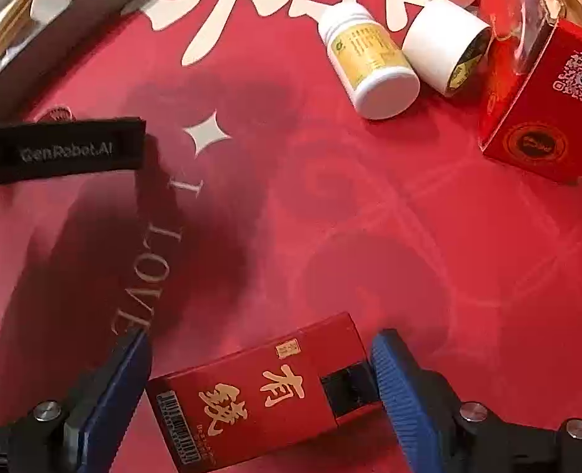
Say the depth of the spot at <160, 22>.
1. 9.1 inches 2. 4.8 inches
1. 9.1 inches
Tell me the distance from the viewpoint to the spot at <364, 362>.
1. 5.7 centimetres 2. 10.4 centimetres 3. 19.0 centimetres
2. 10.4 centimetres
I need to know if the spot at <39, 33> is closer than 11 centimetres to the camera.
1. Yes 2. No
2. No
